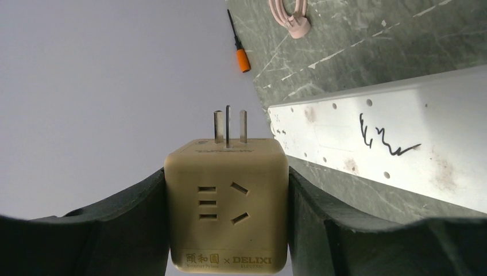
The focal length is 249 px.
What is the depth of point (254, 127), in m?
0.748
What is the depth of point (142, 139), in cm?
63.9
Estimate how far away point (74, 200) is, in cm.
59.0
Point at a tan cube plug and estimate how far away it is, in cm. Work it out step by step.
Location: (226, 207)
Edge pixels: (167, 188), (287, 190)
Span in the image = sqrt((287 - 167)**2 + (190 - 188)**2) = 120 px
Real span ~ 5.4 cm
Depth = focal length * real span / span in the image = 249 * 5.4 / 120 = 11.2 cm
